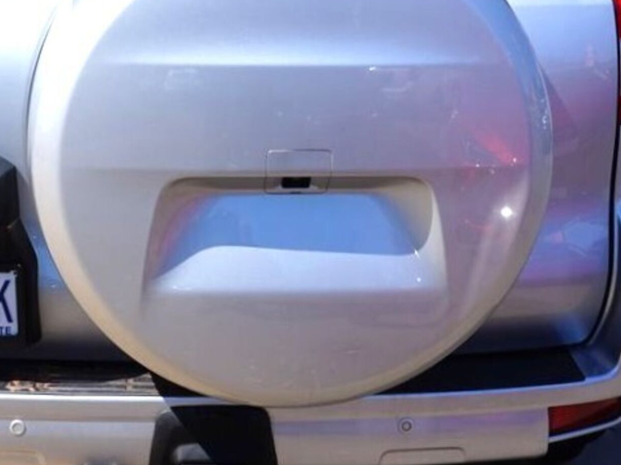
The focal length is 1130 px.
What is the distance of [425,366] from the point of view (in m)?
2.01

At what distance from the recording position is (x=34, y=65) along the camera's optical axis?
1.96 meters

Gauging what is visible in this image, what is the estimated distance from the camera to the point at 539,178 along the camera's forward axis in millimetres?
1967

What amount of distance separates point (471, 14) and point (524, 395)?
73 cm

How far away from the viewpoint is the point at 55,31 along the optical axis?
6.33ft

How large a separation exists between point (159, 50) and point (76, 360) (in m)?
0.65

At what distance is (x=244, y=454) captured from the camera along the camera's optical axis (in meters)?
2.09

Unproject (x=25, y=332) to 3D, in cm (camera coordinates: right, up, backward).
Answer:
(-52, -18, -205)

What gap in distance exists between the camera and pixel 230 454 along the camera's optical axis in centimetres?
208

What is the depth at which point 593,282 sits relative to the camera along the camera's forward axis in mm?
2236

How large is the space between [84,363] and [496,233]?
0.81 m

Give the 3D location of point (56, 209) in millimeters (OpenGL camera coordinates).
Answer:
(-429, 39, -1883)

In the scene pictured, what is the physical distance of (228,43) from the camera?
1.84 meters

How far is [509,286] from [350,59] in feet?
1.67

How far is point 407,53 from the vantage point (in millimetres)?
1867

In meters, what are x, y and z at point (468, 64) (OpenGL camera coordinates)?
(0.26, 0.28, -1.89)
